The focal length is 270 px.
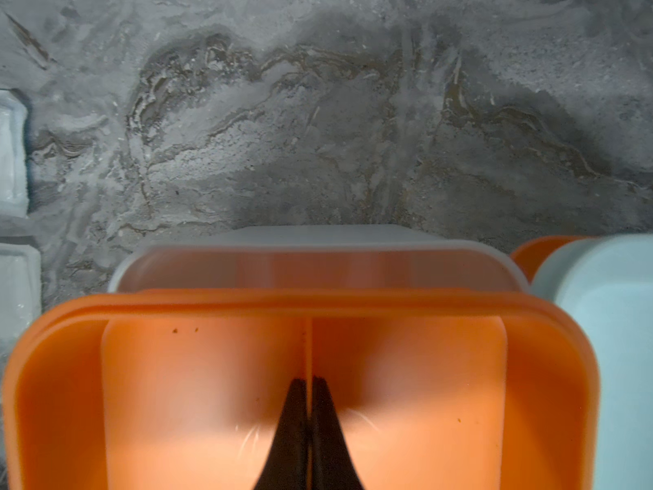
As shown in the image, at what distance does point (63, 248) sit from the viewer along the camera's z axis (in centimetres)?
23.2

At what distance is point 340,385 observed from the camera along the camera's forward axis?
105mm

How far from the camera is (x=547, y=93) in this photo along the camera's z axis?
0.208 meters

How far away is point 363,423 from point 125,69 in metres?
0.285

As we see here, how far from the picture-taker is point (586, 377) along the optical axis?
8.1cm

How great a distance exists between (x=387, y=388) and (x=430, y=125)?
181 mm

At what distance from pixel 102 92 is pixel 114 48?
0.111 ft

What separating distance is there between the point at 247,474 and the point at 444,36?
0.275 m

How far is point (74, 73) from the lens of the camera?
0.214 m

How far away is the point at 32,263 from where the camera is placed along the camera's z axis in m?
0.234

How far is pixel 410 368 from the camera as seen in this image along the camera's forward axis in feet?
0.348

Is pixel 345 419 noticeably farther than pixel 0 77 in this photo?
No

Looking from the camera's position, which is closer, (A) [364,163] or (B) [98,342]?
(B) [98,342]

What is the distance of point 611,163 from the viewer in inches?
8.37

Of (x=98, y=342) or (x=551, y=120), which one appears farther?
(x=551, y=120)

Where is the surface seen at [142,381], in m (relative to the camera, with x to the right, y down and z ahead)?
(-0.071, 0.049, 0.103)

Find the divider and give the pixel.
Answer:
(309, 345)

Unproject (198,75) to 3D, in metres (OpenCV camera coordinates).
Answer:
(-0.103, -0.126, 0.212)
